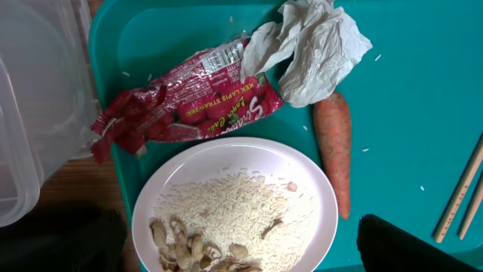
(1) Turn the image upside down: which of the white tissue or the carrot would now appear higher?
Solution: the carrot
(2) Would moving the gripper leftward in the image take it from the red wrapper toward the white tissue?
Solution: no
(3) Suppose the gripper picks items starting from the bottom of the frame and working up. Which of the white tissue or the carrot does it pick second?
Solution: the white tissue
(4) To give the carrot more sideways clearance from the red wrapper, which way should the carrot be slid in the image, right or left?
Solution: right
